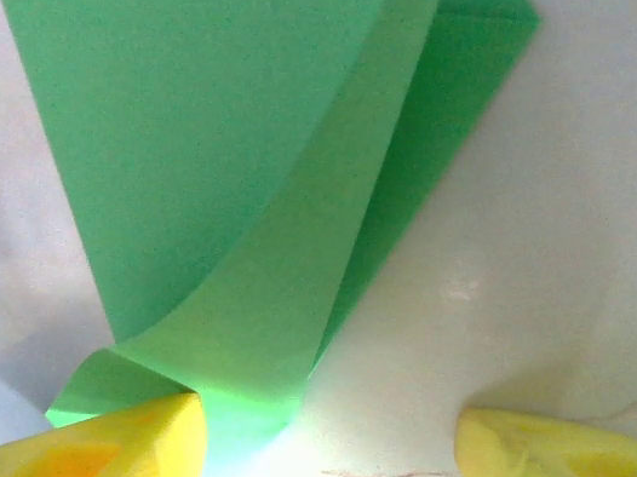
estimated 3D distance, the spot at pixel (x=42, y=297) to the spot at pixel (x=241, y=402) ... 76 mm
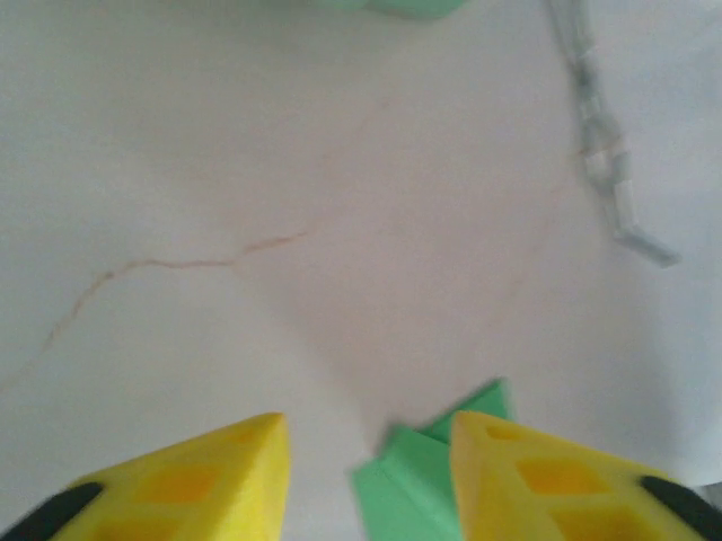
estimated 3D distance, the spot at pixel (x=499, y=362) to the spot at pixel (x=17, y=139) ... 218 mm
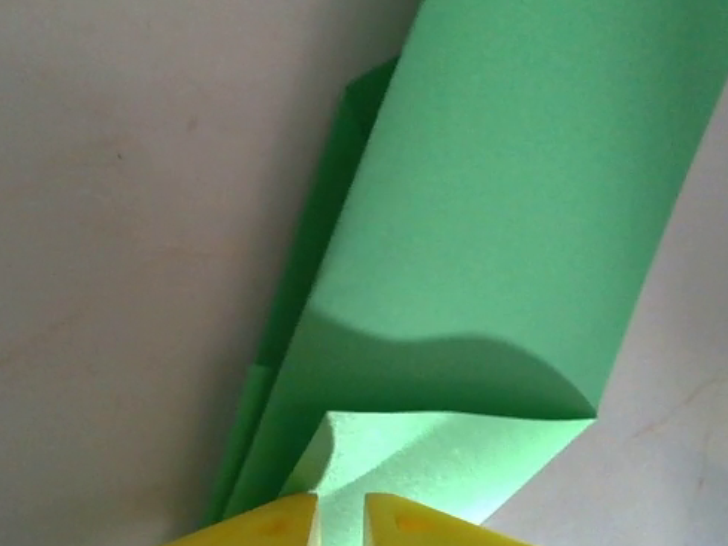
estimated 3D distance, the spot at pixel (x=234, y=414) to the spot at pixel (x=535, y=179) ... 74 mm
